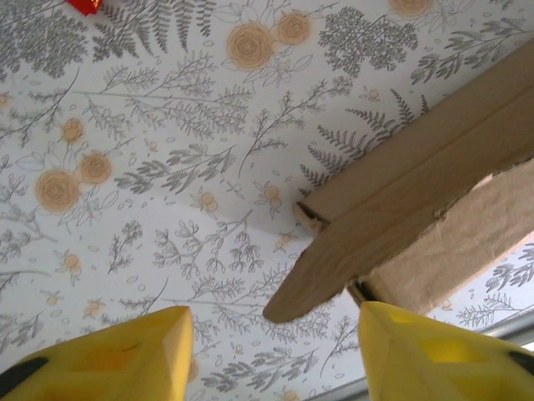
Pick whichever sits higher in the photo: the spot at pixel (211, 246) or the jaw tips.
The spot at pixel (211, 246)

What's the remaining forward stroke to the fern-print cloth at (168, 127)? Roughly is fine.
Approx. 219 mm

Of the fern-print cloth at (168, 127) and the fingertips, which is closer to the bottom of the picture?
The fingertips

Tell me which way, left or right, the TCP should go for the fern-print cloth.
Left

